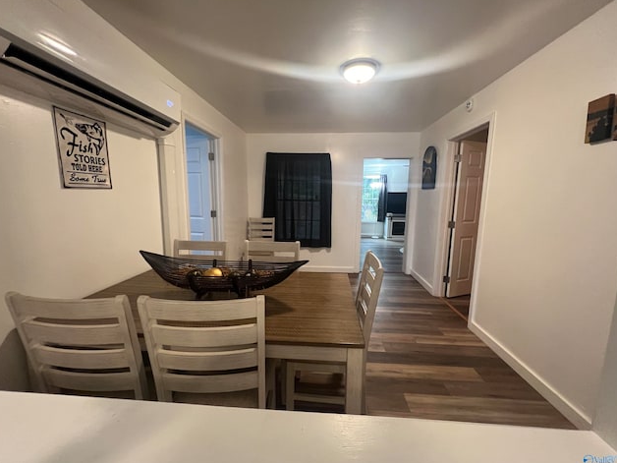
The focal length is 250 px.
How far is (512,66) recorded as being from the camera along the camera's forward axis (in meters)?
1.93

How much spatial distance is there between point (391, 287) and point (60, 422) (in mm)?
3611

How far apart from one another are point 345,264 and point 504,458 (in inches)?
152

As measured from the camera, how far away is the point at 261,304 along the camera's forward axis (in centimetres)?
88

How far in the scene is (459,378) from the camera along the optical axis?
1858 mm

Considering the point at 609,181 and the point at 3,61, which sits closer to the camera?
the point at 3,61

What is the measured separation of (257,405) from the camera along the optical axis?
42.2 inches

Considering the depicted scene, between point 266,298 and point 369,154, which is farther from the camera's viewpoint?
point 369,154

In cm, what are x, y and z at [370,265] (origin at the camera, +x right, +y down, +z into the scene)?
(37, 21, 151)

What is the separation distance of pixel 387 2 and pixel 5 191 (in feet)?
6.37

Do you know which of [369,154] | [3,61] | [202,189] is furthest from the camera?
[369,154]

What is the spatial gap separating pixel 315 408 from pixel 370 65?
2367mm

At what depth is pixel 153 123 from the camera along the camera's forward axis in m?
1.72

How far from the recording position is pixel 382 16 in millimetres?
1383

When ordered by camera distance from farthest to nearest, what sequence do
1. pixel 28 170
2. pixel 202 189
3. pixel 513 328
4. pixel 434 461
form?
pixel 202 189, pixel 513 328, pixel 28 170, pixel 434 461

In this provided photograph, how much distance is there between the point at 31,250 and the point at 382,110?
3.10 meters

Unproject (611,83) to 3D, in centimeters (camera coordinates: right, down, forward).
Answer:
(156, -76, 132)

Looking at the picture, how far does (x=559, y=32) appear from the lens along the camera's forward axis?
153 cm

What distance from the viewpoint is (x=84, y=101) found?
4.27 ft

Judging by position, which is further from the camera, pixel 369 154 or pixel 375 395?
pixel 369 154

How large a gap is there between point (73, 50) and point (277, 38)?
1043 mm

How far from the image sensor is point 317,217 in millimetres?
4126

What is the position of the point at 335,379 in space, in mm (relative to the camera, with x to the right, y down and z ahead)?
(194, 1063, 1816)
